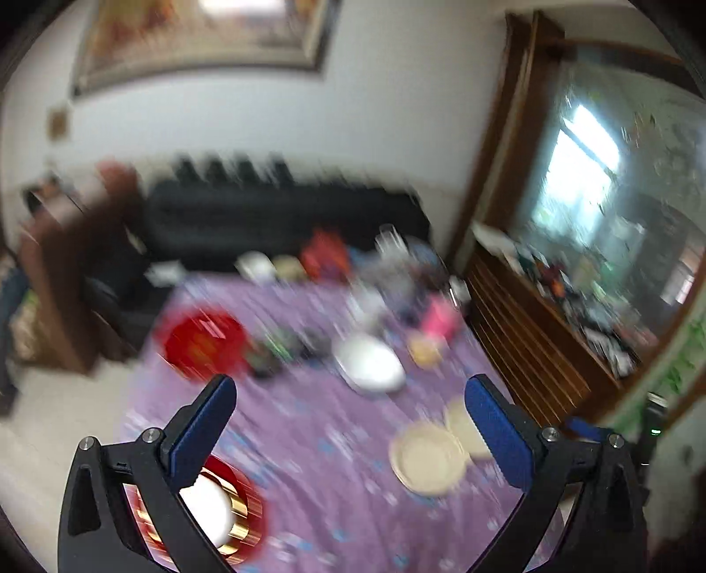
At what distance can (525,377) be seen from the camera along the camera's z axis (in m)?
1.042

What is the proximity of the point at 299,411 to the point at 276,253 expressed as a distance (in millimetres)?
1139

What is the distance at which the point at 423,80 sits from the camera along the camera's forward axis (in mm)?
1304

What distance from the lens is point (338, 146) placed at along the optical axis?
1.509m

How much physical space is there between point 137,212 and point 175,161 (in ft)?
1.316

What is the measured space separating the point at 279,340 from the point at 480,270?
4.227 ft

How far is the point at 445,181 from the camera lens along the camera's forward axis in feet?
5.820

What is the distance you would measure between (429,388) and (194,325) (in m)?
0.577

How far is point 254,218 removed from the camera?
55.39 inches

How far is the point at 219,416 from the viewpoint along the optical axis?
0.311 feet

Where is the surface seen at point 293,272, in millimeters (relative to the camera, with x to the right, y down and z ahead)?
(-295, -123, 1355)

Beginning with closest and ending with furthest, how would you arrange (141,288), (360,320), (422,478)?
(422,478) → (360,320) → (141,288)

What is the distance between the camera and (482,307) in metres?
1.405

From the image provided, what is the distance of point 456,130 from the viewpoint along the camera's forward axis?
1.550 metres

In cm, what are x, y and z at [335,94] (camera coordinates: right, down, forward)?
(-9.8, -121.7, 130.3)

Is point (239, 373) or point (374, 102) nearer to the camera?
point (239, 373)

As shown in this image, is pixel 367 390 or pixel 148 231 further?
pixel 148 231

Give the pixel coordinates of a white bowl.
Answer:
(207, 511)
